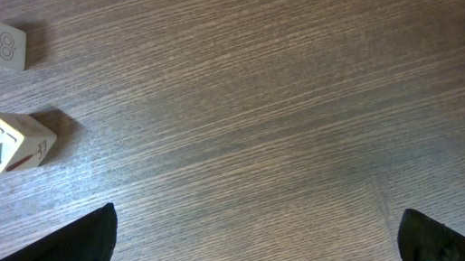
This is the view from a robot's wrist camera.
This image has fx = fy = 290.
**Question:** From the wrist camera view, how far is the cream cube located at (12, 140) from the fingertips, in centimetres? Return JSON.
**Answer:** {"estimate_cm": 18.1}

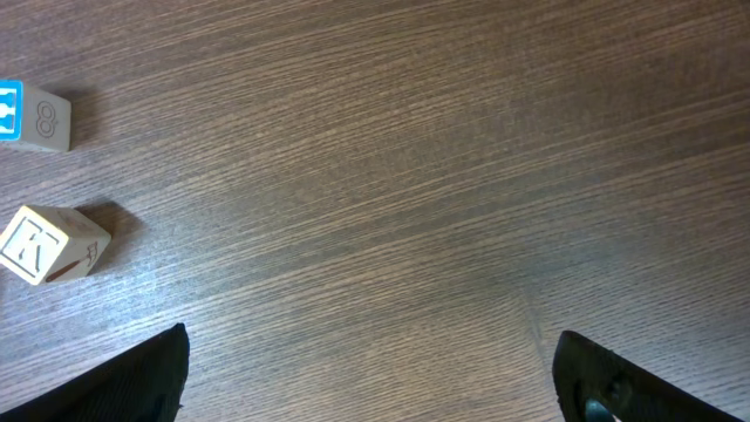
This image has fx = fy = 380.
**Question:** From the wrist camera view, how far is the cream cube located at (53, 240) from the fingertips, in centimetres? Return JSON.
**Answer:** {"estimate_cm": 18.1}

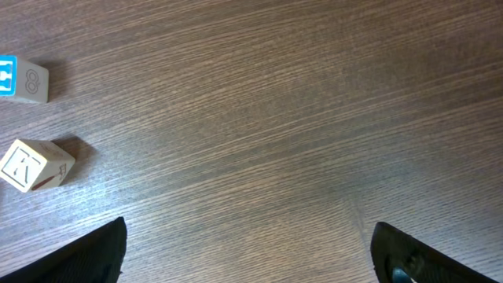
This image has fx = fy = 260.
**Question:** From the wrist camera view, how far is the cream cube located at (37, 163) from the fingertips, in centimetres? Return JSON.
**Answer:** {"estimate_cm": 18.1}

